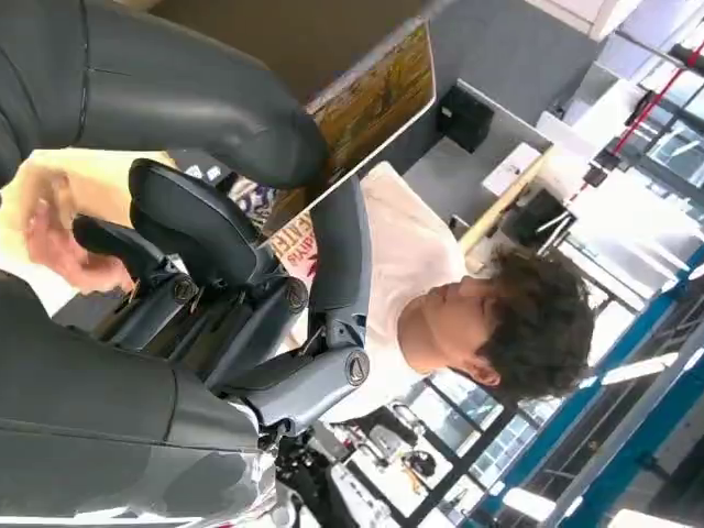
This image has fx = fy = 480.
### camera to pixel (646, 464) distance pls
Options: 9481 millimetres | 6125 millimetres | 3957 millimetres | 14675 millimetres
3957 millimetres

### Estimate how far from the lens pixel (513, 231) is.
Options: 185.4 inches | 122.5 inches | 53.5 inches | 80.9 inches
122.5 inches

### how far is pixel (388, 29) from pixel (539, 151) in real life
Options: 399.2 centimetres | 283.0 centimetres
283.0 centimetres

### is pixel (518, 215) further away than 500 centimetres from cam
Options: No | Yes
No

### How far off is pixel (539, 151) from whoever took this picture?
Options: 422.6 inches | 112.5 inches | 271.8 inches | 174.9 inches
112.5 inches

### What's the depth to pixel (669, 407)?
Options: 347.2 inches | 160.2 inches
160.2 inches

